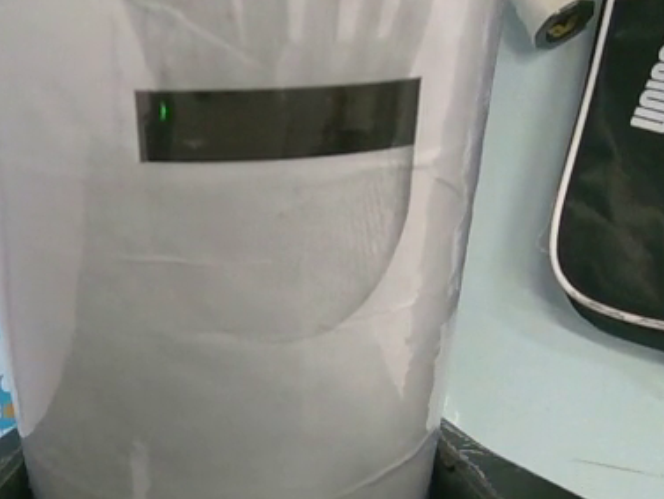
Question: Does forward motion of 30 centimetres put the gripper's fingertips on the far side of the point level with the white racket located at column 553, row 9?
Answer: Yes

Question: State whether the fingertips appear to the right or left of the white racket in the image.
Answer: Left

